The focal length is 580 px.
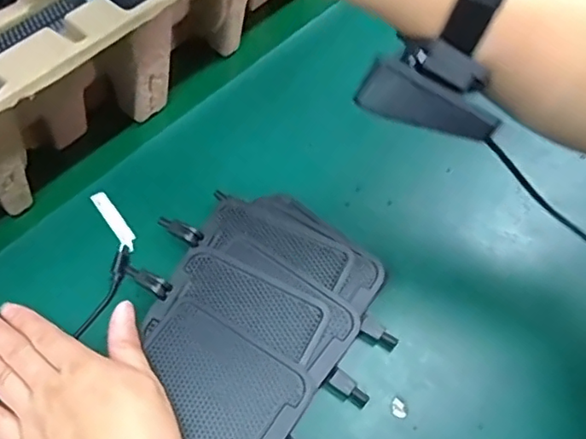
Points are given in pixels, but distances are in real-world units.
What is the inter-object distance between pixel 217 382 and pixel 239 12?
30.5 cm

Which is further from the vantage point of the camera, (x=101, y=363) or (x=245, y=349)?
(x=245, y=349)

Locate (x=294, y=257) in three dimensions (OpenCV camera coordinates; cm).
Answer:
(0.0, 2.5, 37.2)

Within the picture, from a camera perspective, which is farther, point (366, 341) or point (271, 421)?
point (366, 341)

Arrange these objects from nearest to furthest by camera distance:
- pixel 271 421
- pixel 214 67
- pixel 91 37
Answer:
pixel 271 421 < pixel 91 37 < pixel 214 67

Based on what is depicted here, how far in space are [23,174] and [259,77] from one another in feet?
0.644

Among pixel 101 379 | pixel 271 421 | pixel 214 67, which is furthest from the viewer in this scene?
pixel 214 67

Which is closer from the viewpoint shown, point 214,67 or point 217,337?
point 217,337

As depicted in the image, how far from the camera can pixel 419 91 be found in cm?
31.0

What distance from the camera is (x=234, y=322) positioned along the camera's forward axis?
34.4 cm

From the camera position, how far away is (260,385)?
0.326m

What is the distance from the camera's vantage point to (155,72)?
43.0 centimetres

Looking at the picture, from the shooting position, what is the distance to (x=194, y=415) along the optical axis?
31.7 cm

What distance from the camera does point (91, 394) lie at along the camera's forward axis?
0.284 metres

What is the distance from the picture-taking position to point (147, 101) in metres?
0.448

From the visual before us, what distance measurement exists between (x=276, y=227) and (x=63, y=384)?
166 mm

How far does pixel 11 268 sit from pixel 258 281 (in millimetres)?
182

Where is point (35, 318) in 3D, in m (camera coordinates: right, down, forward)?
(-0.154, 0.059, 0.327)

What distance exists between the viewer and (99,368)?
29.3 centimetres

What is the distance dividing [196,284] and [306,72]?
7.83 inches

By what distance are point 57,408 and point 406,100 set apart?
0.243m

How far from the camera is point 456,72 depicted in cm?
30.4

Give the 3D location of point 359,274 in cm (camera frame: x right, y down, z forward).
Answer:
(4.1, 3.5, 36.9)
